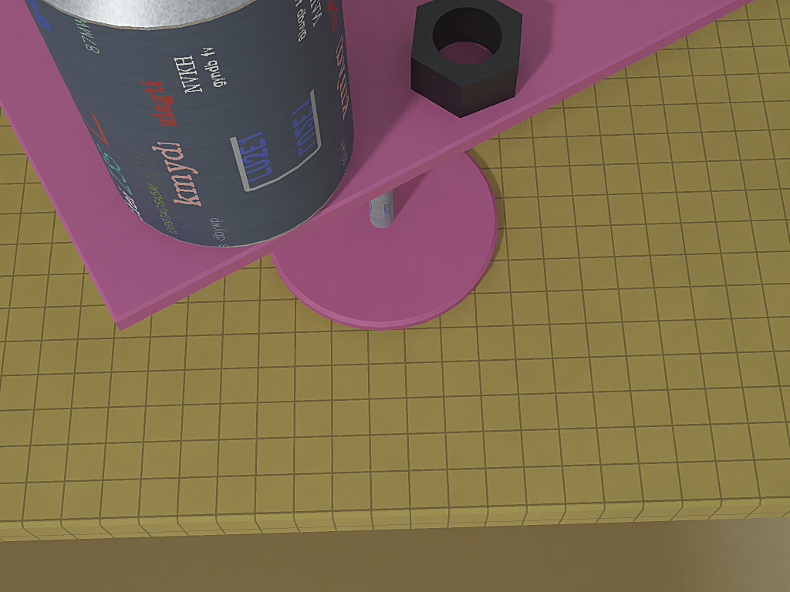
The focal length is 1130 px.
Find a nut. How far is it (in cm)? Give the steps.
Location: (466, 80)
Endpoints: (411, 54), (518, 62)
Span in pixels = √((518 − 411)² + (62 − 54)²) = 107 px
Actual span ≈ 3.2 cm
Distance = focal length × actual span / span in pixels = 1130 × 3.2 / 107 = 33.8 cm
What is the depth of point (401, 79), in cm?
35.3
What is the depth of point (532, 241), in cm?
55.5
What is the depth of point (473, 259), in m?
0.54
